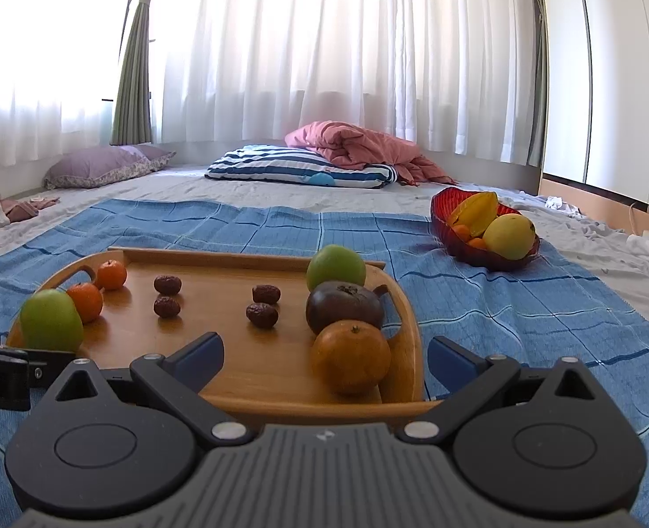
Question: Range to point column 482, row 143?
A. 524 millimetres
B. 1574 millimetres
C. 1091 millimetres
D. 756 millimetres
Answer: B. 1574 millimetres

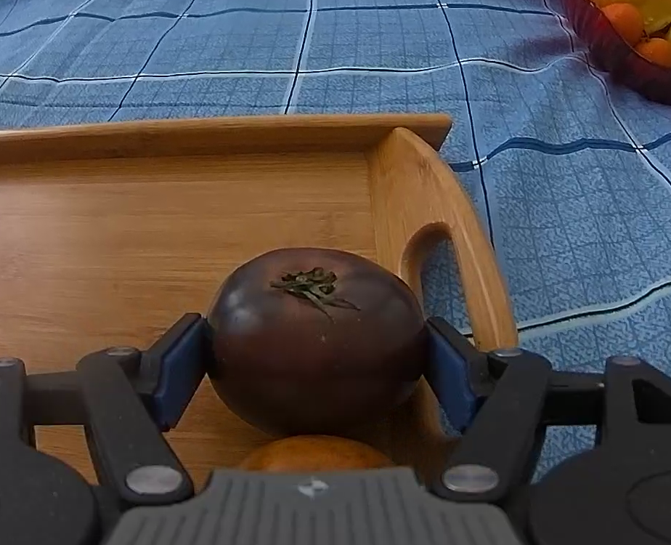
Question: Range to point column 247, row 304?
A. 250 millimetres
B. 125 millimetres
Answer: B. 125 millimetres

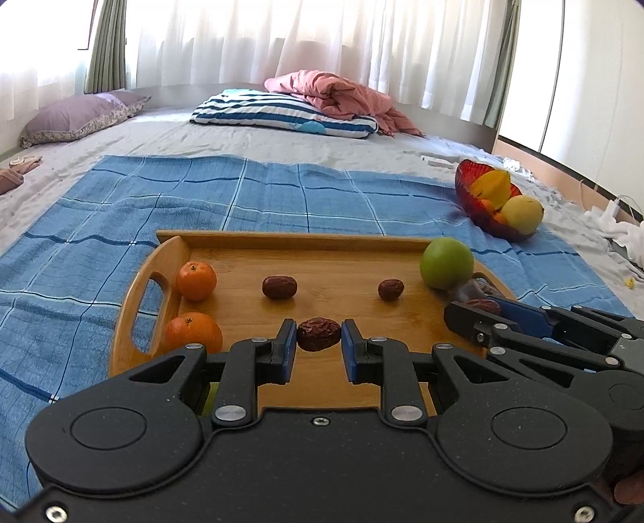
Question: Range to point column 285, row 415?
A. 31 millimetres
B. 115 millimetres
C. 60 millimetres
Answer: C. 60 millimetres

